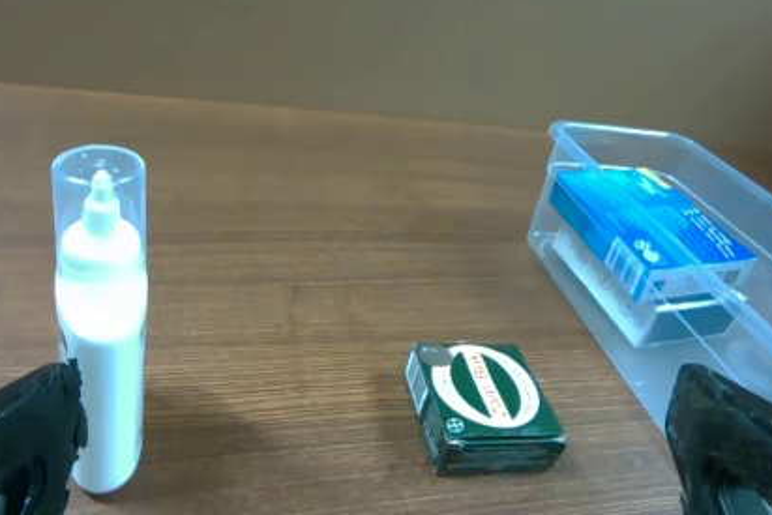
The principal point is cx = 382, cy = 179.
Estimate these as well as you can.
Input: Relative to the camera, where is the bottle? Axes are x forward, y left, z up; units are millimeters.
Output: (199, 91, -34)
